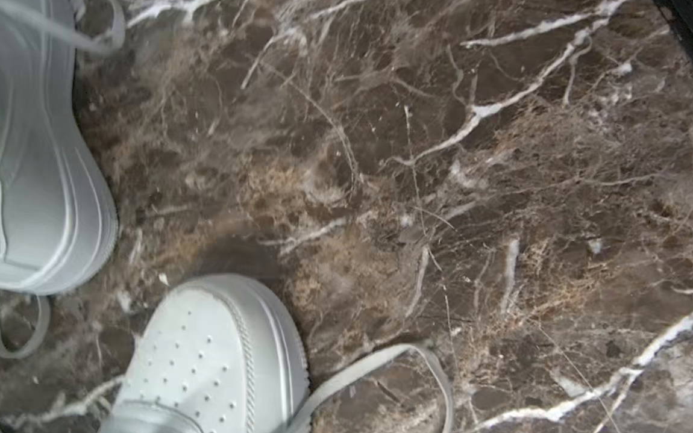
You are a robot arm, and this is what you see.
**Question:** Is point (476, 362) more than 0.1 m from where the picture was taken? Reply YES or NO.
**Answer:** YES

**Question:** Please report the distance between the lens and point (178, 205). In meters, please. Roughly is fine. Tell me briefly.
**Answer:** Point (178, 205) appears at a camera distance of 0.30 m.

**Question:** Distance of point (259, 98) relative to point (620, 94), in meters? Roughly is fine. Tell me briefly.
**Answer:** The Euclidean distance from point (620, 94) to point (259, 98) measures 0.24 m.

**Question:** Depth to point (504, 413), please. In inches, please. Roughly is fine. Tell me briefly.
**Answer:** In camera coordinates, point (504, 413) has a depth of 8 in.

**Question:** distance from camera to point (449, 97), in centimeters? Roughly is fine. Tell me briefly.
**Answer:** The camera sees point (449, 97) at a depth of 27 cm.

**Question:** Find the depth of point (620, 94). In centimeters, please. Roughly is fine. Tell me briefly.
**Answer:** The z-distance from the camera to point (620, 94) is 24 cm.

